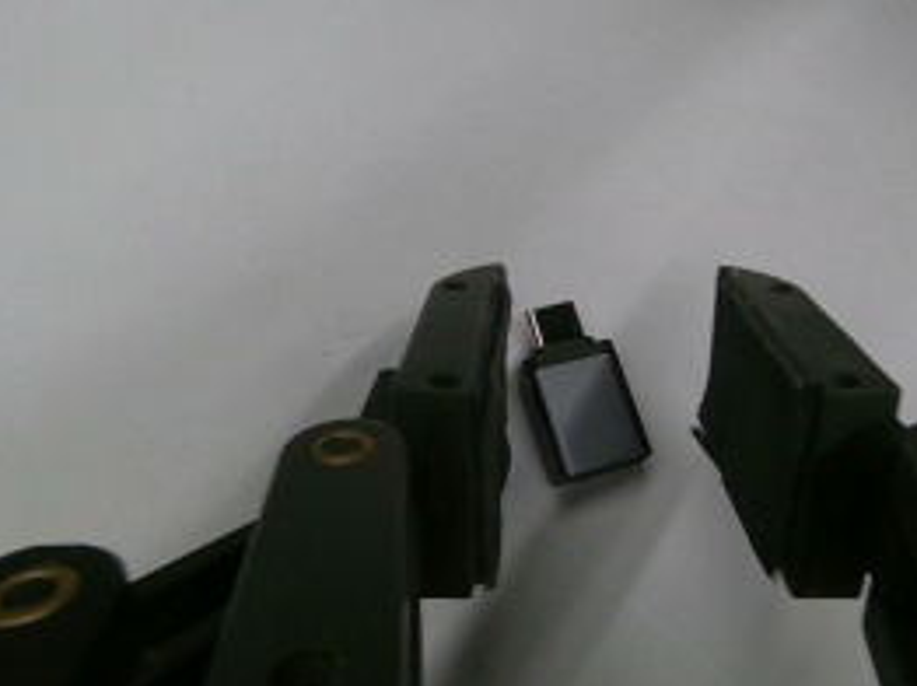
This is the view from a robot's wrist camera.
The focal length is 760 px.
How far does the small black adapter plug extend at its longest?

2.7 cm.

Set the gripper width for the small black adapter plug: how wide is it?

1.4 cm.

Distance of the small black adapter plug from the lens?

10.9 cm.

